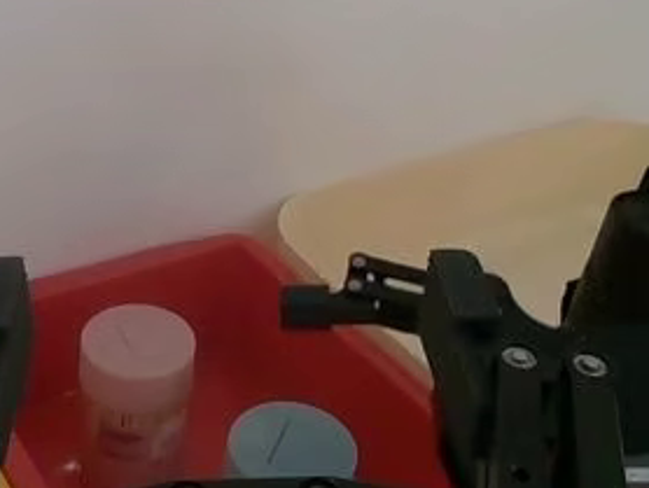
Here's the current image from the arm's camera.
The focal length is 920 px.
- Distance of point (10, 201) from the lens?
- 0.400 meters.
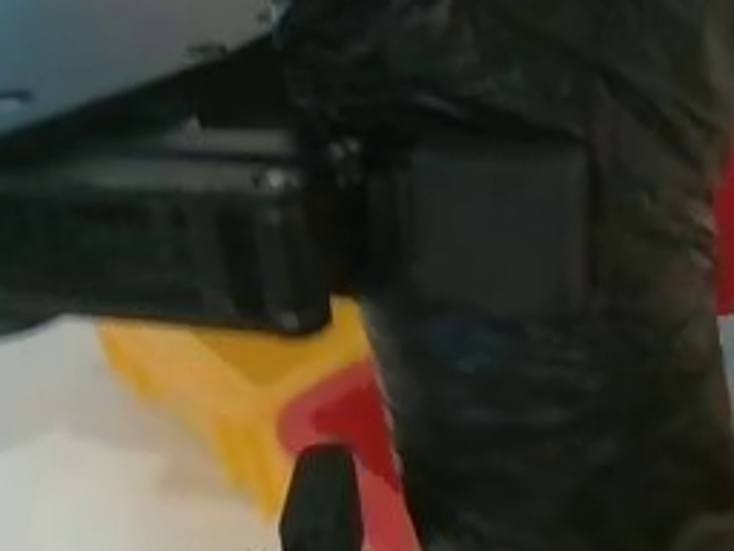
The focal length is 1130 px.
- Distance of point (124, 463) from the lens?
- 0.438 meters.
